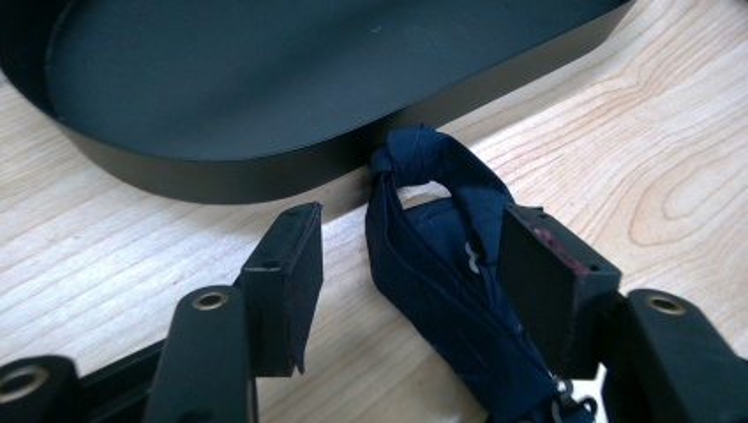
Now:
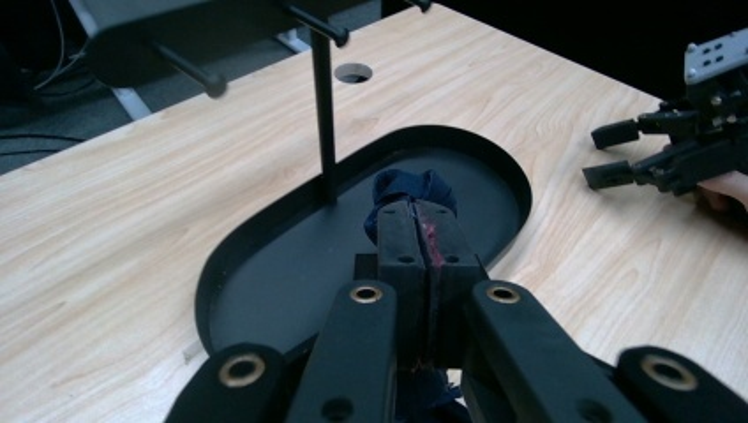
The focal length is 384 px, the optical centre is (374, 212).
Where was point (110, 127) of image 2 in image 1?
out of view
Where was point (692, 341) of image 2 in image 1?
out of view
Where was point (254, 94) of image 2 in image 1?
out of view
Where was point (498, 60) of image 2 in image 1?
out of view
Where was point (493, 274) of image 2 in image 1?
[558, 75]
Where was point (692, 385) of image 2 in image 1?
on the gripper
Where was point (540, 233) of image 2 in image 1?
[647, 39]
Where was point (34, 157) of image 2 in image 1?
out of view
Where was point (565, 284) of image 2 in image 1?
[673, 116]
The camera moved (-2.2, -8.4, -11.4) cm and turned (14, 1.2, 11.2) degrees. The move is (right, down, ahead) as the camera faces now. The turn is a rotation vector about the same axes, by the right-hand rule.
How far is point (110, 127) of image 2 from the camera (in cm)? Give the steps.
Same point in image 1: out of view, so can't triangulate
Estimated depth: about 134.9 cm
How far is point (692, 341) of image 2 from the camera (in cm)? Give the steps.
Same point in image 1: out of view, so can't triangulate
Estimated depth: about 27.9 cm
